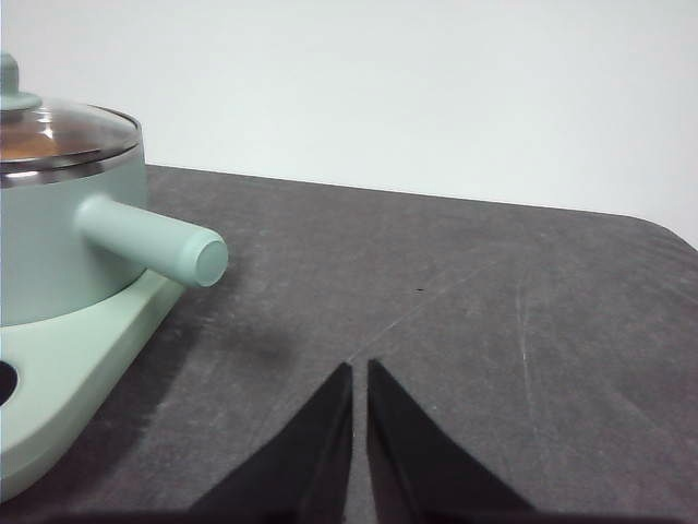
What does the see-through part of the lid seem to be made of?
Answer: It seems to be made of glass.
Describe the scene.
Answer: A pale green pot with a clear lid and a thick handle sits on a matching base at the left. The rest of the dark grey surface is mostly bare, with a plain white background behind it. Dark gripper fingers reach in from the bottom.
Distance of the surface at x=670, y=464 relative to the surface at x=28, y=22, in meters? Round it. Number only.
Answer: 0.84
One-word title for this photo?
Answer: Cookware
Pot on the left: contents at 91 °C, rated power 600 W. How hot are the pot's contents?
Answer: 91 °C
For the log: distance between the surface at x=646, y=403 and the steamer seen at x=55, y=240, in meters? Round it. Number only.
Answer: 0.40
